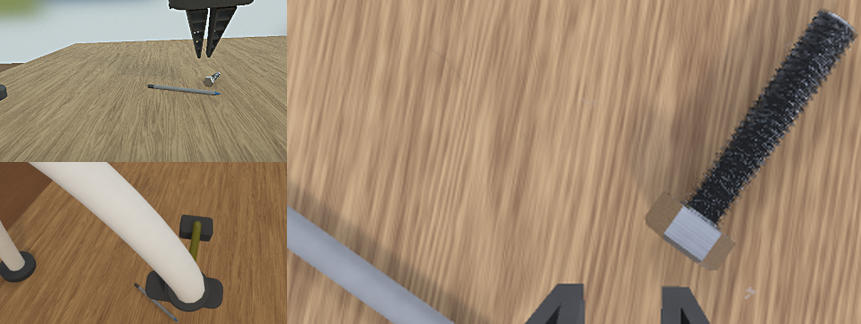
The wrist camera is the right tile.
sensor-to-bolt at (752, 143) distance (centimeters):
22.2
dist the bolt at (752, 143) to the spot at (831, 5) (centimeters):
4.4
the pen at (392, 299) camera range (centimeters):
23.4
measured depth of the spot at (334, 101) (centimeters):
24.2
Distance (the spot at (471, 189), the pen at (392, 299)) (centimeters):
3.2
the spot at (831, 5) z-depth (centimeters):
23.4
